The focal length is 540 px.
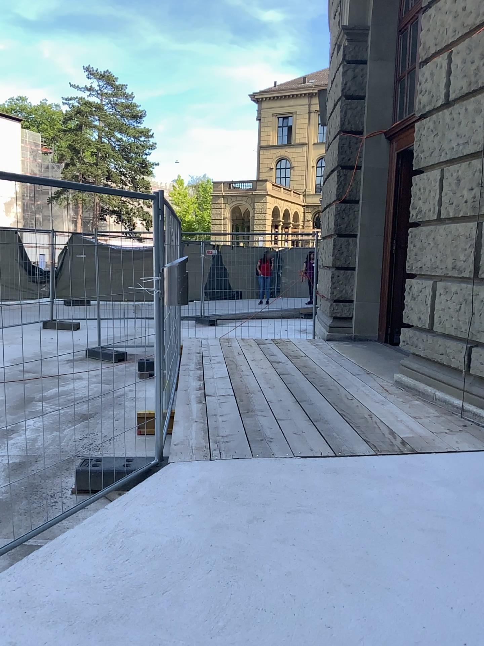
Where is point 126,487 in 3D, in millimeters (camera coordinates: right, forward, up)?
(-729, 3404, -1085)

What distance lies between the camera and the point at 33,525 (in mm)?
3223

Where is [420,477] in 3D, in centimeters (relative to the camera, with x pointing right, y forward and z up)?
(110, 328, -98)

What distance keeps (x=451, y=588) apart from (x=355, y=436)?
1.73m

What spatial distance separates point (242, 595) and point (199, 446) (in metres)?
1.65

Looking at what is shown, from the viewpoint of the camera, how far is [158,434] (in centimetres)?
359

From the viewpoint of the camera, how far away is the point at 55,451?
13.9 feet

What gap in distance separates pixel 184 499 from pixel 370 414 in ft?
6.69

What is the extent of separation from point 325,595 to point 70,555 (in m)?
1.18

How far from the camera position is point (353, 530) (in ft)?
8.82

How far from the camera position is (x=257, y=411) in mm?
4551

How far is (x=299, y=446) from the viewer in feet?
12.4

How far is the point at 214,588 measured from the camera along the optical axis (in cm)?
226

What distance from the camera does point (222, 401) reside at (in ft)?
15.9

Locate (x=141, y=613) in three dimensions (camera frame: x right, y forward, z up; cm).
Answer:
(-39, 212, -117)

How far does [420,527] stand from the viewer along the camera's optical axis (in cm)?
271
